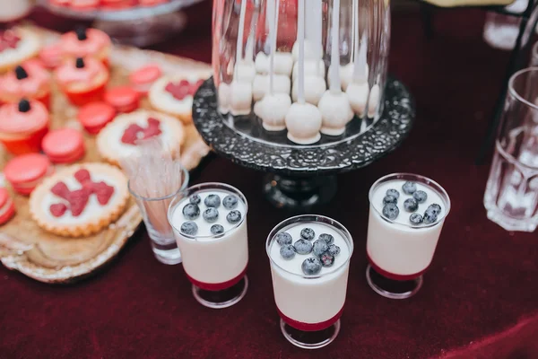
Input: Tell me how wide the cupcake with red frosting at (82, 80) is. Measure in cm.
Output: 5.6
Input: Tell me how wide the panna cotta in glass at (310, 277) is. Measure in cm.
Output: 5.4
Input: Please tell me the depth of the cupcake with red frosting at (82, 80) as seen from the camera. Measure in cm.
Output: 84.3
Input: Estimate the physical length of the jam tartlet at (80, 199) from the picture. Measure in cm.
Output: 8.9
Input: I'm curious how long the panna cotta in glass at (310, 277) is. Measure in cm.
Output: 9.8
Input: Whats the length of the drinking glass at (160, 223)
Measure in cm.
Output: 8.2
